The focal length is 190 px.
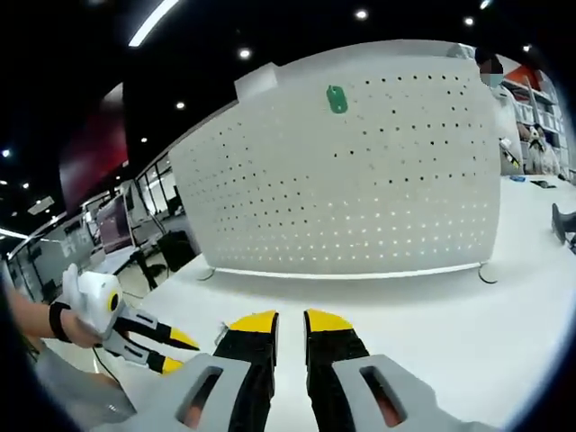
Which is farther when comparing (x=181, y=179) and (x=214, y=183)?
(x=181, y=179)

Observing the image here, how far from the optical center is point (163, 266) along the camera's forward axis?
8.719ft

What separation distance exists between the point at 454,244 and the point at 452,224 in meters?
0.040

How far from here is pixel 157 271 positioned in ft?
8.325

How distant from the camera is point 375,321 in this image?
23.4cm

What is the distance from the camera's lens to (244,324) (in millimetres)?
80

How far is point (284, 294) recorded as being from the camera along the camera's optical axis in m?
0.359

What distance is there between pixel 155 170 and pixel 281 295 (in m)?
6.137

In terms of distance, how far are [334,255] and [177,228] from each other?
2.600 metres

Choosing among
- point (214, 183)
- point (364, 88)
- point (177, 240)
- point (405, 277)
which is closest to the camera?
point (364, 88)

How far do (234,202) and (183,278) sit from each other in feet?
1.113

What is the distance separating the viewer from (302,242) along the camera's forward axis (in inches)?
14.21

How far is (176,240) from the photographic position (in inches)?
88.97

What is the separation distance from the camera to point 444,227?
0.786ft

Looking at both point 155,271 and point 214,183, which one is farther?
point 155,271

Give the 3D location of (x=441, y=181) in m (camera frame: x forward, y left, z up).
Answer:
(0.217, -0.228, 0.062)

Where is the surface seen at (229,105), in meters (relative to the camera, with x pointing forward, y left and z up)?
(3.294, 1.303, 2.451)

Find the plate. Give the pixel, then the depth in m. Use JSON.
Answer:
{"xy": [360, 180], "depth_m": 0.273}
